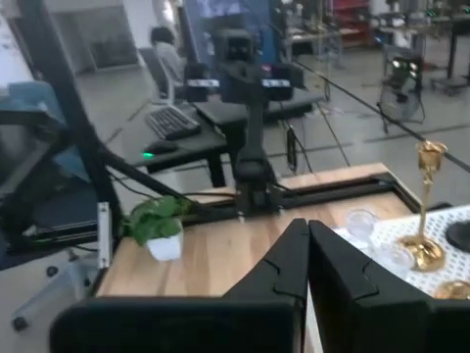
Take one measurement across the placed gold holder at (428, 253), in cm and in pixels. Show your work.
Physical size ≈ 16.8 cm
Opposite edges: (420, 271), (423, 141)
Size in the image = √((423 − 420)² + (271 − 141)²) = 130 px
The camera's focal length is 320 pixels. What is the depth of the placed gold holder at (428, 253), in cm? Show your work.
Depth = focal length × physical size / size in the image = 320 × 16.8 / 130 = 41.4 cm
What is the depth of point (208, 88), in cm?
53.3
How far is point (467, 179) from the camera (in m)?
2.53
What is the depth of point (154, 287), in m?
0.65
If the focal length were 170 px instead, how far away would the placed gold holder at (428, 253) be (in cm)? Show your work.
Depth = focal length × physical size / size in the image = 170 × 16.8 / 130 = 22.0 cm
